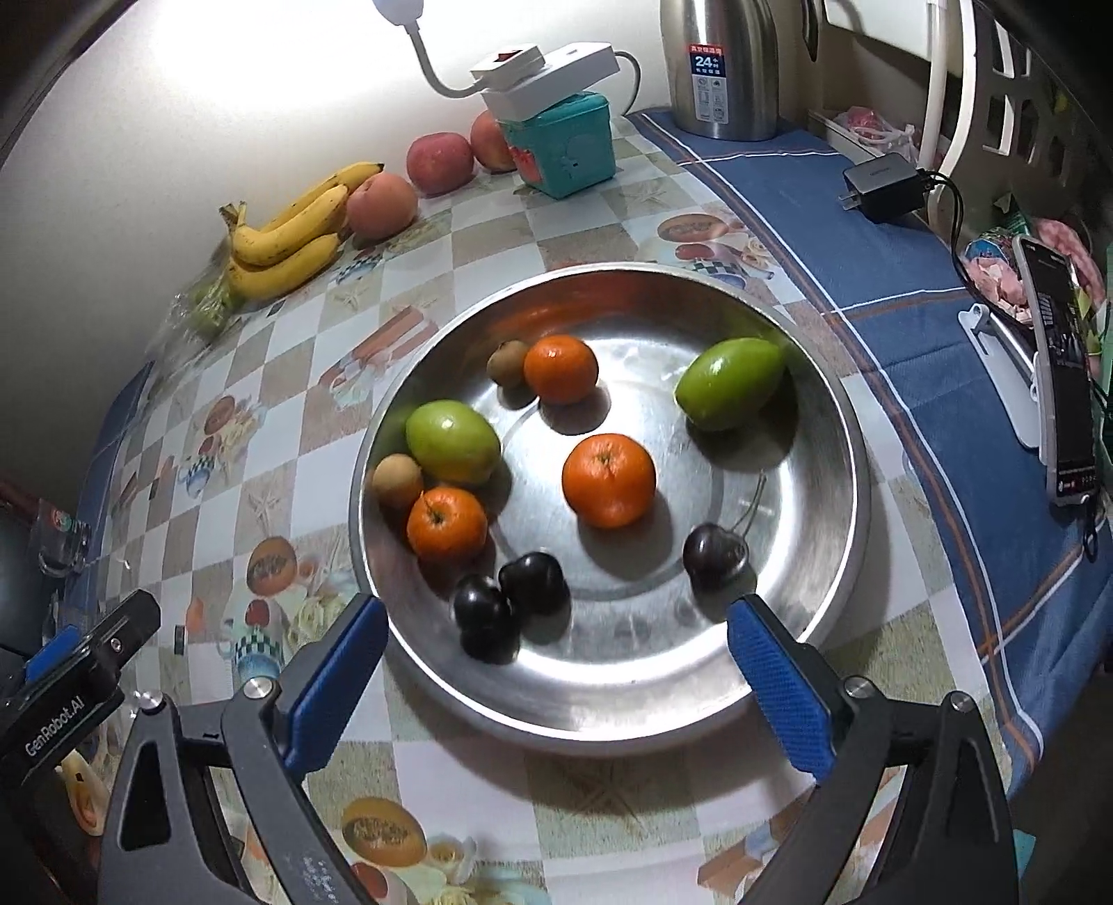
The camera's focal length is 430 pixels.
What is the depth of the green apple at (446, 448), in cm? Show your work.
True size ~ 3.6 cm
Endpoints: (429, 472), (475, 412)
Apparent size = sqrt((475 - 429)**2 + (472 - 412)**2) = 76 px
Distance from the camera = focal length * true size / apparent size = 430 * 3.6 / 76 = 20.4 cm
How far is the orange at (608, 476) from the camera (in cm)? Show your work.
True size ~ 3.8 cm
Endpoints: (608, 434), (608, 528)
Apparent size = 528 - 434 = 94 px
Distance from the camera = focal length * true size / apparent size = 430 * 3.8 / 94 = 17.4 cm
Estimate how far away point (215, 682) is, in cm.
20.3
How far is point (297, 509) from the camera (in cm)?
24.2
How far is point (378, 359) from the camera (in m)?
0.28
